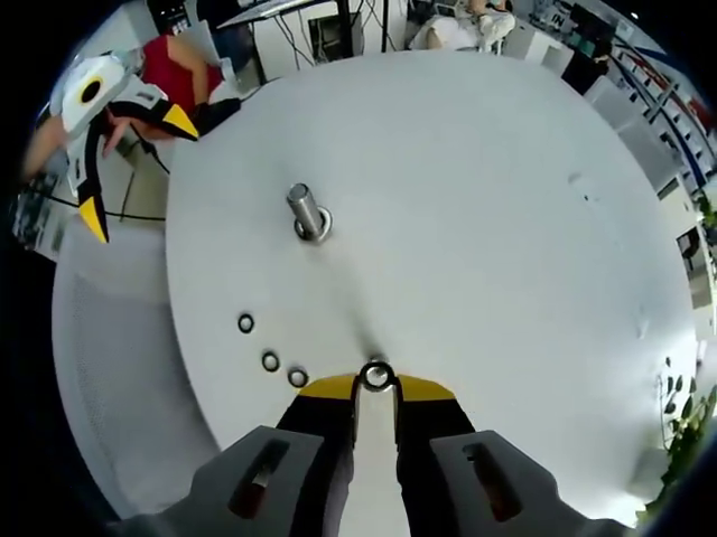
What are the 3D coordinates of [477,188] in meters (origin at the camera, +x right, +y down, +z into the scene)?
(0.127, -0.098, 0.240)

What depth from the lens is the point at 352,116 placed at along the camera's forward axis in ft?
0.922

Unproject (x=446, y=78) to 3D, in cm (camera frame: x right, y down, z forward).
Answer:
(15.0, -37.1, 31.9)

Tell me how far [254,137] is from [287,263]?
21.9 centimetres

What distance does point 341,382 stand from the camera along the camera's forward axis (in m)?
0.095

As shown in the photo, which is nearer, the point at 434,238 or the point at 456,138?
the point at 434,238

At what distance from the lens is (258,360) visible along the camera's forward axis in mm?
193

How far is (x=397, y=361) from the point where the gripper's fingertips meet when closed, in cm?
7.0

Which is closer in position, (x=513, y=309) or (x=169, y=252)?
(x=513, y=309)

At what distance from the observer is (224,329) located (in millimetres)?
203

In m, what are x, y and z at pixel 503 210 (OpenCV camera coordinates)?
(0.154, -0.071, 0.231)

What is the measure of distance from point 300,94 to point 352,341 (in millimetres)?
392

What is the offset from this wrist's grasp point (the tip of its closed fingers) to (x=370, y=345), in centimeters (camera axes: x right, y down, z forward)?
(-0.1, -0.1, 7.0)

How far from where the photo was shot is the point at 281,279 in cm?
21.5

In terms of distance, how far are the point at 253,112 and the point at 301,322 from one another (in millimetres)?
360

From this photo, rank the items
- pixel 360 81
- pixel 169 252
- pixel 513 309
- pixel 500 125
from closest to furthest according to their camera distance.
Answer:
pixel 513 309
pixel 169 252
pixel 500 125
pixel 360 81

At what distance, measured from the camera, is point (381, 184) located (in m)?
0.243

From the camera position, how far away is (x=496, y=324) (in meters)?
0.196

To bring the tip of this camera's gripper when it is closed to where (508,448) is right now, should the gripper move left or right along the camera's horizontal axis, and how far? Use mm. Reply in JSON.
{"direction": "right", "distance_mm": 35}

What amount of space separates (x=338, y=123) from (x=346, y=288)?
0.229 m

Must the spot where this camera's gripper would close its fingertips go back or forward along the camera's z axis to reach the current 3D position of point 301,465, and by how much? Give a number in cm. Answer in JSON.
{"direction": "back", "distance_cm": 8.4}

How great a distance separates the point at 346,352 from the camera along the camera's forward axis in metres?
0.194

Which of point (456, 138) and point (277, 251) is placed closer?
point (277, 251)

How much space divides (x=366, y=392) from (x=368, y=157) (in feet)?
0.813

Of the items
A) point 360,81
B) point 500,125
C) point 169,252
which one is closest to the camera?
point 169,252

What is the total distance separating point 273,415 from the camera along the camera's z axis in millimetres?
178

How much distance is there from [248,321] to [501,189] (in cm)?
31.3
